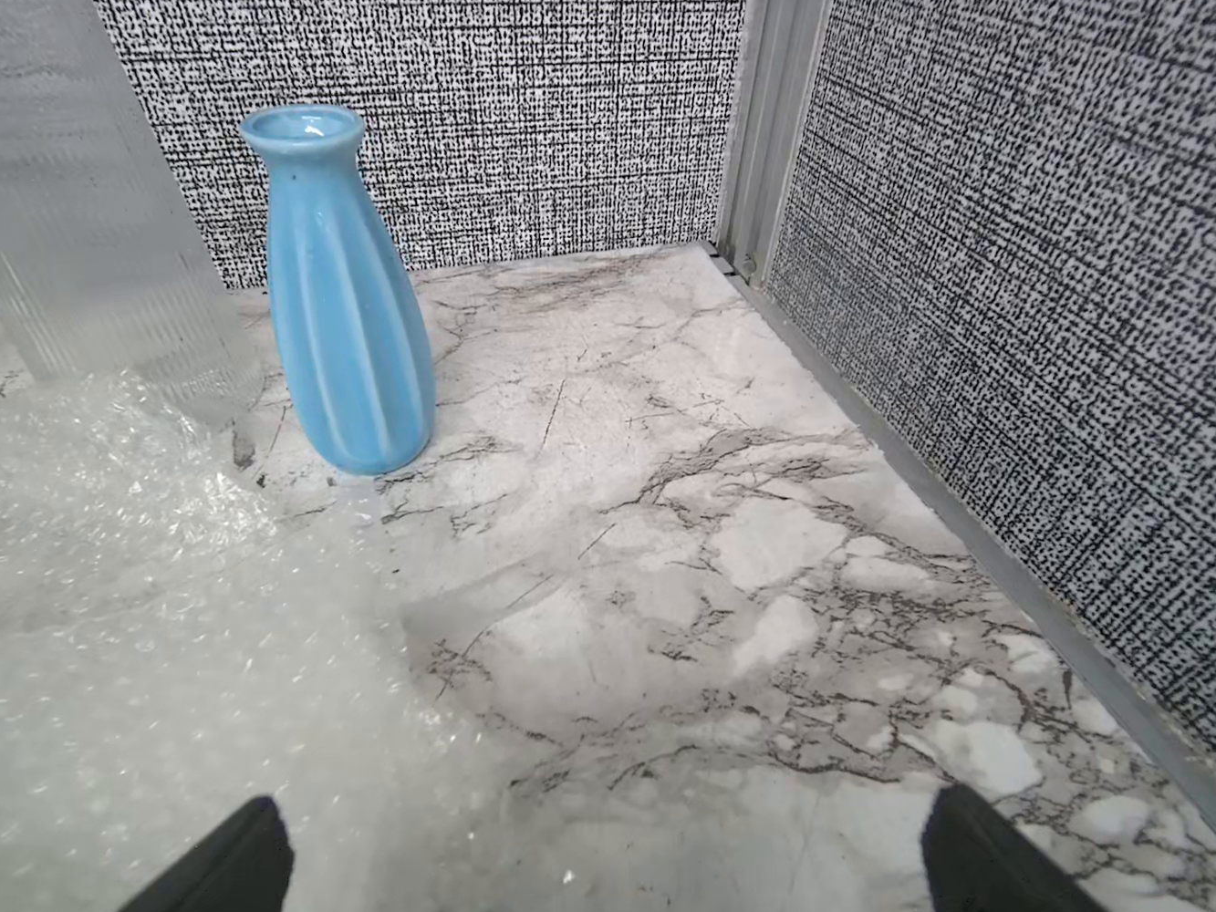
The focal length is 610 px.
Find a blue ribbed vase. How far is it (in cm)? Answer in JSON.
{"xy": [341, 309], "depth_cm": 21.9}
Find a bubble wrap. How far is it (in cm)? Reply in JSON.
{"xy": [18, 672], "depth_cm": 20.8}
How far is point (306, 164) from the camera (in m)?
0.197
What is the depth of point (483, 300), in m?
0.399
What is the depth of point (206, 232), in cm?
38.9
